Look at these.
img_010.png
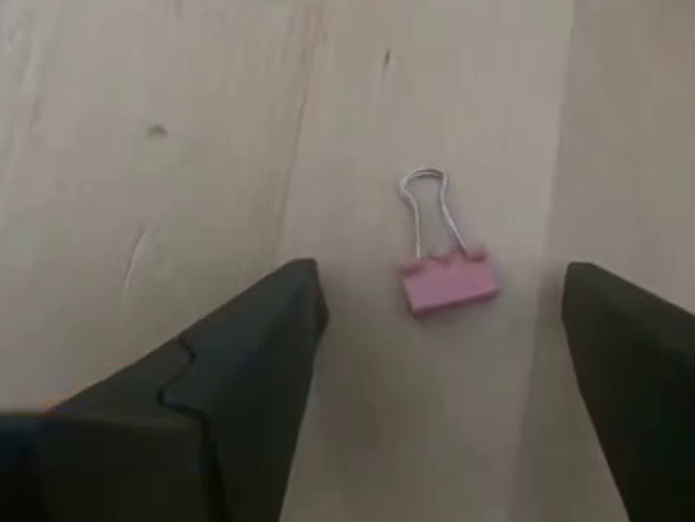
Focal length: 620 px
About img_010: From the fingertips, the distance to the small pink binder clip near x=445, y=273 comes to 0.7 centimetres.
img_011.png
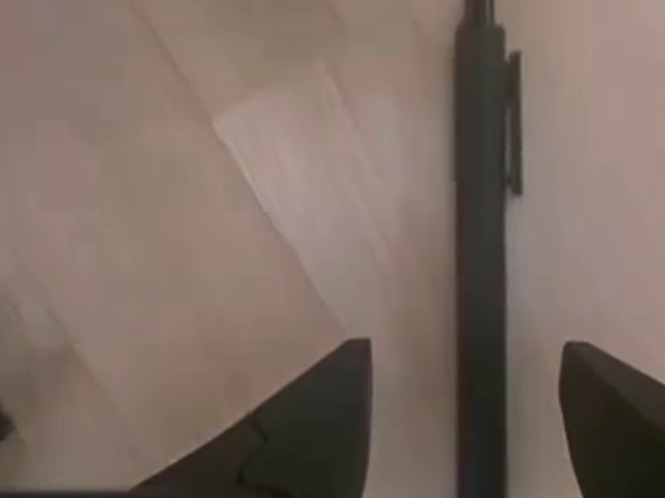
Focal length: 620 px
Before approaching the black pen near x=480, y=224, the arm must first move 0.4 centimetres to the right and 2.2 centimetres up.
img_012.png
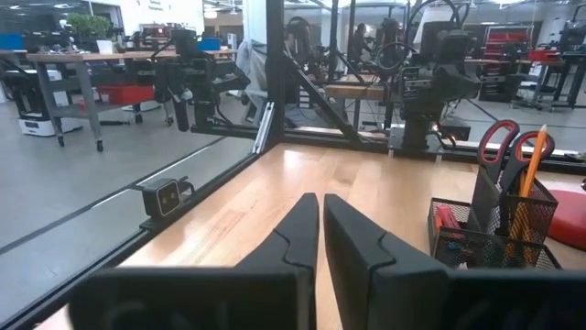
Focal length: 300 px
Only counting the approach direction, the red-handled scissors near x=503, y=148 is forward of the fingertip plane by 26.7 centimetres.
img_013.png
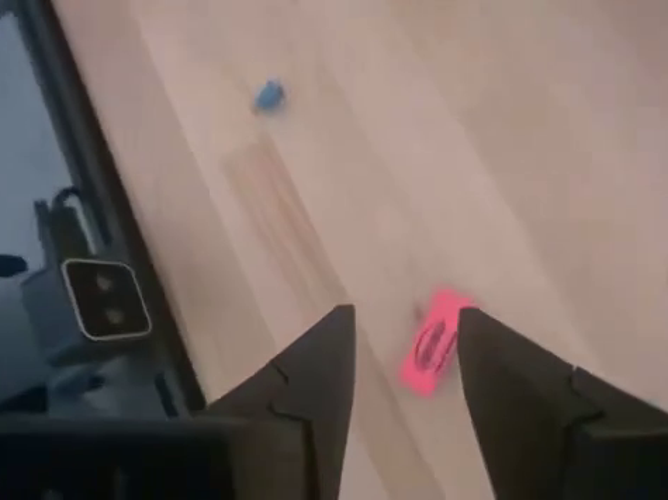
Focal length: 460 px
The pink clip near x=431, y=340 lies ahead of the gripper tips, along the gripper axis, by 9.7 centimetres.
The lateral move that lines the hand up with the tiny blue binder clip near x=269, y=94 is 6.5 centimetres to the left.
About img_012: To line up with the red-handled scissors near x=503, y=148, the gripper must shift right.
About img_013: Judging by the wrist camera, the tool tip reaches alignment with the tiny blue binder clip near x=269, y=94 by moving up.
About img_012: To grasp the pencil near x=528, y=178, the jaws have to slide right.
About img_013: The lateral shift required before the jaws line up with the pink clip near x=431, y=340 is 2.1 centimetres to the right.
